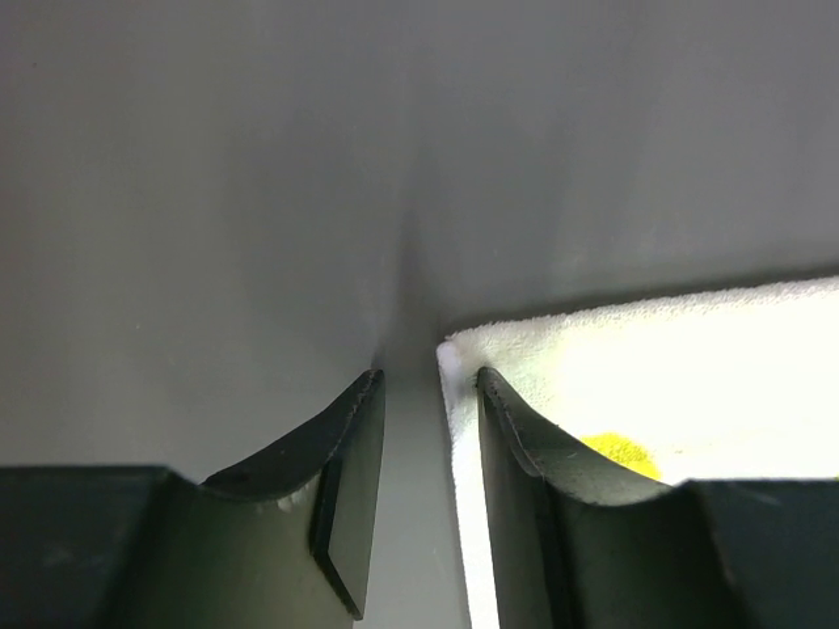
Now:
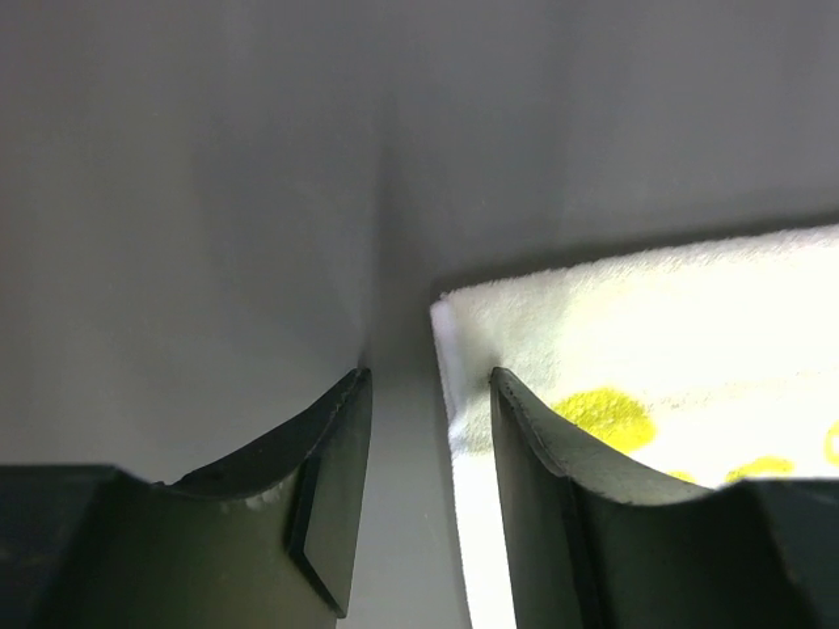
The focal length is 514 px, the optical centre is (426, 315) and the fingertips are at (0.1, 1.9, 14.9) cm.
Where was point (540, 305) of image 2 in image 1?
[539, 347]
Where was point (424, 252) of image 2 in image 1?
[430, 293]
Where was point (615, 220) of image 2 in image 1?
[613, 270]
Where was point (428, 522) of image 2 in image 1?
[433, 551]
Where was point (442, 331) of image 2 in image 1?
[447, 367]
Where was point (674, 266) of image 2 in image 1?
[672, 315]
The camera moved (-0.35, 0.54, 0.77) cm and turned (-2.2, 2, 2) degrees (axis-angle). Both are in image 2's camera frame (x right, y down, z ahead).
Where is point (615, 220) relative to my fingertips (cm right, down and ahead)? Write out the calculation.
In image 1: (613, 270)
Lens distortion: small
Without the rotation = (613, 270) rotated by (2.2, -2, -2) degrees = (592, 245)
Disparity in y = 245 - 220 = 25 px
Pixels from centre = 245 - 315 = -70 px
Depth = (focal length * move down - pixels from centre * move ahead) / disparity = (514 * 0.54 - (-70) * 0.77) / 25 = (277.56 - (-53.9)) / 25 = 331.46 / 25 = 13.3 cm
Right of the camera = (x - centre x) * depth / focal length = (615 - 426) * 13.3 / 514 = 4.9 cm
Down from the camera = (y - centre y) * depth / focal length = (220 - 315) * 13.3 / 514 = -2.5 cm
From the fingertips = (right, down, depth) - fingertips = (4.9, -2.5, 13.3) - (0.1, 1.9, 14.9) = (4.8, -4.4, -1.6) cm
If I closed now, would that point be between the fingertips? no
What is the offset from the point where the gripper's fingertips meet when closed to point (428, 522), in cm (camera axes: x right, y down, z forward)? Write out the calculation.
In image 1: (433, 551)
Lens distortion: small, but the shift is too small to rely on once the turn is undone
Depth by eye ≈ 17.5 cm
Right of the camera = (x - centre x) * depth / focal length = (428 - 426) * 17.5 / 514 = 0.1 cm
Down from the camera = (y - centre y) * depth / focal length = (522 - 315) * 17.5 / 514 = 7.0 cm
From the fingertips = (right, down, depth) - fingertips = (0.1, 7.0, 17.5) - (0.1, 1.9, 14.9) = (0.0, 5.1, 2.6) cm
If I closed now, would that point be between the fingertips? no
